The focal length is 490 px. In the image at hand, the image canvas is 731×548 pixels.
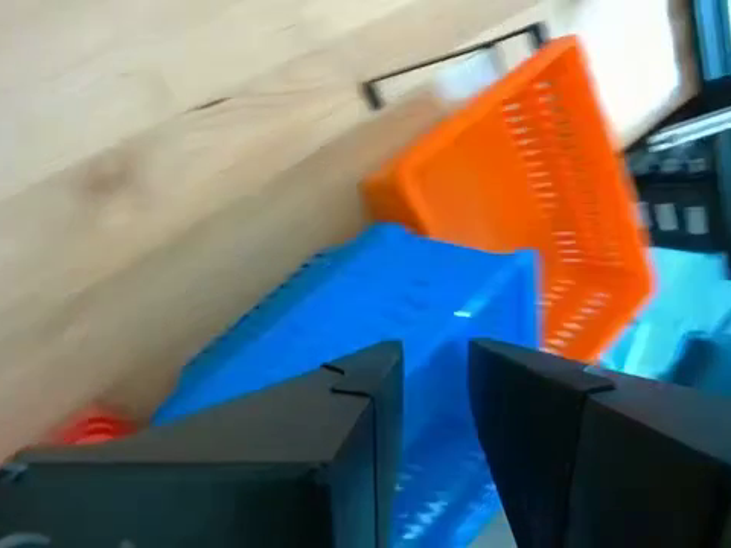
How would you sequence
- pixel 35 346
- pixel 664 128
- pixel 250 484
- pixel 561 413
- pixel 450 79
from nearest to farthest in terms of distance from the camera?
pixel 250 484 < pixel 561 413 < pixel 35 346 < pixel 450 79 < pixel 664 128

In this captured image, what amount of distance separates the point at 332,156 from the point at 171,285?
0.10m

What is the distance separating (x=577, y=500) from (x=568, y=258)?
0.27m

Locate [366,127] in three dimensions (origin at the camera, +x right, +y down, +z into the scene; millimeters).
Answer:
(1, -76, 256)

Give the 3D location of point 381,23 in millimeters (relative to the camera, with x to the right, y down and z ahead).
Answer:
(14, -207, 406)

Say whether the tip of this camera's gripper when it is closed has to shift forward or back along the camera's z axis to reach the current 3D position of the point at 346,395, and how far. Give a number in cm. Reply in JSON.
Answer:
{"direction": "back", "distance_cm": 3.7}

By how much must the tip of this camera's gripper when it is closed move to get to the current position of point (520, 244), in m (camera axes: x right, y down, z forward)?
(0.081, -0.038, 0.191)

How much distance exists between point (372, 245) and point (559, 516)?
139 mm

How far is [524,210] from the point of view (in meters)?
0.29

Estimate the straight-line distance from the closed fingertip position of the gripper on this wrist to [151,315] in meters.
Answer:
0.15

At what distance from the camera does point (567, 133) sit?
0.848 ft

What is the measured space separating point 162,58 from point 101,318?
20.2 cm

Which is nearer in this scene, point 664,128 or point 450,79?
point 450,79

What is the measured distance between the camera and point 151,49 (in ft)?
1.06

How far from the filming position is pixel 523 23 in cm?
48.5

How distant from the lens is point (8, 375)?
0.19 m

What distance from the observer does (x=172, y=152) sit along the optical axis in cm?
34.3

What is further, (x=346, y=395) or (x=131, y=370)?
(x=131, y=370)

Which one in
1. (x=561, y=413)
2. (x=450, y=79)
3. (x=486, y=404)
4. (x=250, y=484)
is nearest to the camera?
(x=250, y=484)

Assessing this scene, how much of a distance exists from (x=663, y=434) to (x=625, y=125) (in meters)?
0.65

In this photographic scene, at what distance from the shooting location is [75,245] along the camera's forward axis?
0.32m

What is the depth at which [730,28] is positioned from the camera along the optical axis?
0.60 meters

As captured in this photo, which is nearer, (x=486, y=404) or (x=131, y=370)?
(x=486, y=404)

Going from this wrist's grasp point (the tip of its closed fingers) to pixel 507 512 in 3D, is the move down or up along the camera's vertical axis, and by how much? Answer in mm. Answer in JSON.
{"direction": "down", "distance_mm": 21}

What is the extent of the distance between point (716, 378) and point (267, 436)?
5.310 ft

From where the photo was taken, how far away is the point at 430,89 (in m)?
0.27

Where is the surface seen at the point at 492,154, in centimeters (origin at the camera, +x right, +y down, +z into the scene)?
(7.3, -6.8, 27.9)
